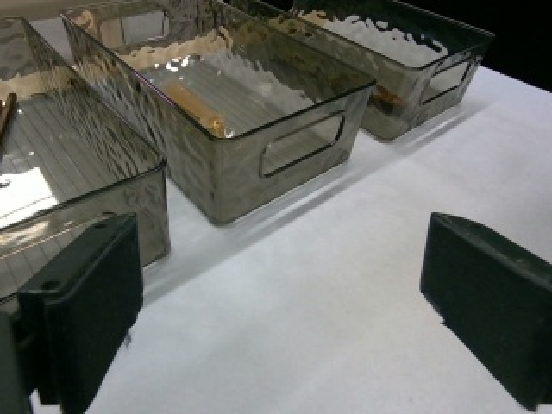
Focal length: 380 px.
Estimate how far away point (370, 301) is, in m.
0.237
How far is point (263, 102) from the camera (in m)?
0.398
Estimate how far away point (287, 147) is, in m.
0.345
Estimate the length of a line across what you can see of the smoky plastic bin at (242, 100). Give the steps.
Real size: about 27.0 cm
Opposite edges: (70, 39), (329, 168)
Apparent size = sqrt((329 - 70)^2 + (168 - 39)^2) = 289 px
